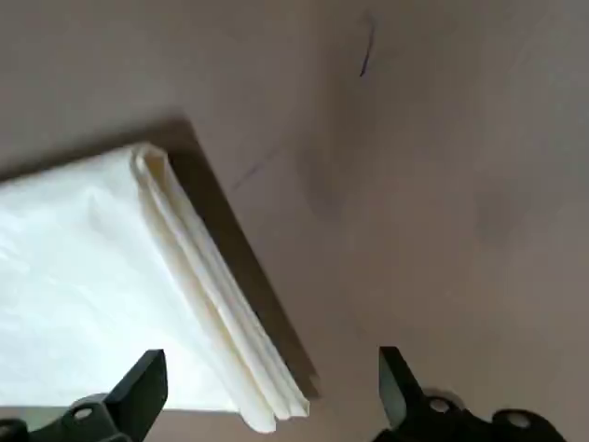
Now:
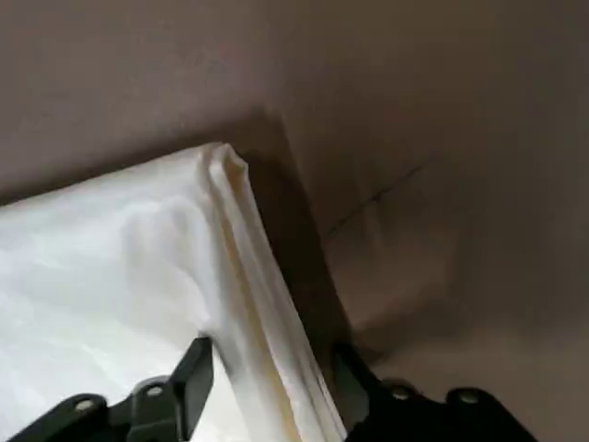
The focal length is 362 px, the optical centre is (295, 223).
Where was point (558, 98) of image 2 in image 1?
[337, 112]
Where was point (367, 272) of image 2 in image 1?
[258, 216]
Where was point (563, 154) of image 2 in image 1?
[349, 143]
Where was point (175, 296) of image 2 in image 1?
[139, 236]
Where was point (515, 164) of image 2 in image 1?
[325, 149]
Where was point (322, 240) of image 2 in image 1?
[227, 196]
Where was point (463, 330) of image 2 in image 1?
[323, 251]
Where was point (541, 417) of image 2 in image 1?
[382, 306]
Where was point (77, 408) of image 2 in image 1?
on the gripper
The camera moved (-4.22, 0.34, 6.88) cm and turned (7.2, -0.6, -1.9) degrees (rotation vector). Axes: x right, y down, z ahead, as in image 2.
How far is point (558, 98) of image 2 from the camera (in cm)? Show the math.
In image 1: (337, 112)
Lens distortion: small
Corrected for the turn = (337, 112) rotated by (-7.2, 0.6, 1.9) degrees = (342, 162)
Shift in x = 342 - 558 = -216 px
Pixels from centre = 342 - 295 = 47 px
Depth = (focal length · move right - pixels from centre · move ahead) / shift = (362 · (-4.22) - 47 · 6.88) / (-216) = (-1527.64 - 323.36) / (-216) = -1851 / (-216) = 8.6 cm
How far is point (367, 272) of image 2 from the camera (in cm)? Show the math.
In image 1: (258, 216)
Lens distortion: small
Corrected for the turn = (258, 216) rotated by (-7.2, 0.6, 1.9) degrees = (261, 260)
Shift in x = 261 - 367 = -106 px
Pixels from centre = 261 - 295 = -34 px
Depth = (focal length · move right - pixels from centre · move ahead) / shift = (362 · (-4.22) - (-34) · 6.88) / (-106) = (-1527.64 - (-233.92)) / (-106) = -1293.72 / (-106) = 12.2 cm
